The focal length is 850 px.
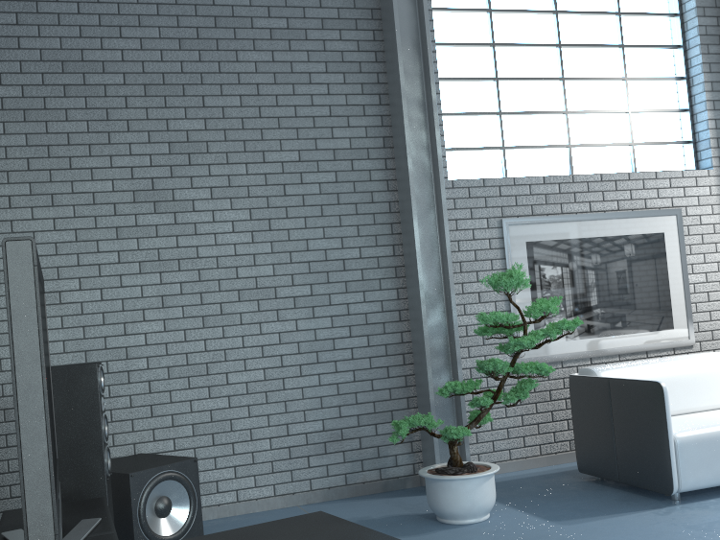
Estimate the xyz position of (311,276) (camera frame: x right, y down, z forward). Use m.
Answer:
(-0.31, 0.04, 5.42)

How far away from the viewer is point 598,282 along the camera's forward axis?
20.1ft

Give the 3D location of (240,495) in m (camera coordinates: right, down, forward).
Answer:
(-0.74, 1.38, 5.16)

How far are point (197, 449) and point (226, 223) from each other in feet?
4.58

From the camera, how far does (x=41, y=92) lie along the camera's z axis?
494 centimetres

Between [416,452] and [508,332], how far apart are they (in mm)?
1382

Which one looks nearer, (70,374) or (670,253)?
(70,374)

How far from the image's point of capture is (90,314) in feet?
16.2

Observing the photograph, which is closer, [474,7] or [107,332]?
[107,332]

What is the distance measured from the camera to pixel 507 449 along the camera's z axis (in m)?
5.80

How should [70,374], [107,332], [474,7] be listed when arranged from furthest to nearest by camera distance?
[474,7] → [107,332] → [70,374]

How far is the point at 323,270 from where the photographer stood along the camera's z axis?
5.45 m

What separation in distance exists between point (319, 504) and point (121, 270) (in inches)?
74.3

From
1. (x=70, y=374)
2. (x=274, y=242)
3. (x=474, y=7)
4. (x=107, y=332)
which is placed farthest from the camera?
(x=474, y=7)

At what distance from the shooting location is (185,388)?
5.10m

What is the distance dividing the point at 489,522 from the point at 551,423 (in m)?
1.57

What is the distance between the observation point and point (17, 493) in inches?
186

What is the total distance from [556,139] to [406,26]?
1.53m

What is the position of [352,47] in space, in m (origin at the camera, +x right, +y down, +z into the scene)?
(-0.05, -1.46, 5.64)

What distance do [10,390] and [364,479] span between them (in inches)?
88.1

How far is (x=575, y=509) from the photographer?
465 centimetres

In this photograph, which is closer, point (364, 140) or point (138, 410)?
point (138, 410)

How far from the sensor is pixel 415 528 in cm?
450
